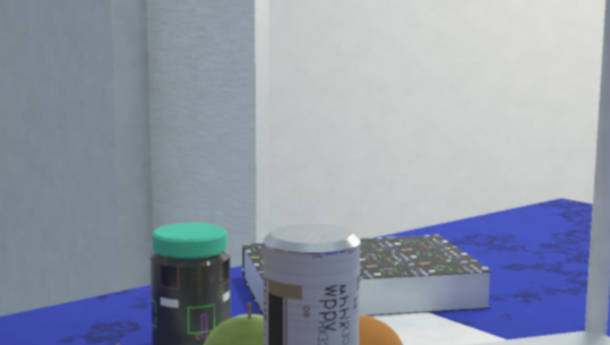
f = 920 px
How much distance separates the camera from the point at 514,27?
2.859 meters
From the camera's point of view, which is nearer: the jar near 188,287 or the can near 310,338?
the can
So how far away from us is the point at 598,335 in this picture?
0.733 meters
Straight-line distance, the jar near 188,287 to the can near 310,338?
0.213 meters
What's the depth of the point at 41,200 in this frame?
2.280 meters
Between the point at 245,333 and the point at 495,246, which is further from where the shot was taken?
the point at 495,246
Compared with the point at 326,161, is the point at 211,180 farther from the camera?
no
